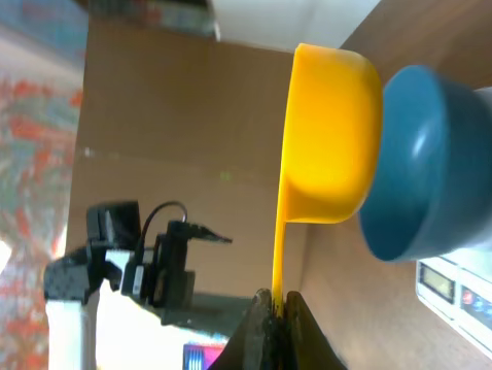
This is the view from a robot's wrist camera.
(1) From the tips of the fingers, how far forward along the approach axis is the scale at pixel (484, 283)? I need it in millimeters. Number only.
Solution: 144
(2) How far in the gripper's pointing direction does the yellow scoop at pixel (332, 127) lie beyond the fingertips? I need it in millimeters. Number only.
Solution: 35
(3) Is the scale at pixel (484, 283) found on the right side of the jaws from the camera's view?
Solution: Yes.
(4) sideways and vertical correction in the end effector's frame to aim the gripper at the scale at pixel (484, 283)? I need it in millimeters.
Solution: right: 165; down: 118
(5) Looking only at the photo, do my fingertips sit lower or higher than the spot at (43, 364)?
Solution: Higher.
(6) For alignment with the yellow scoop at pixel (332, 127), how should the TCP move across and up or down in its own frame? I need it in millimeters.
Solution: right: 16; up: 43
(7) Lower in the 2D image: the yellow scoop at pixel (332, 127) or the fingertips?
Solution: The fingertips.
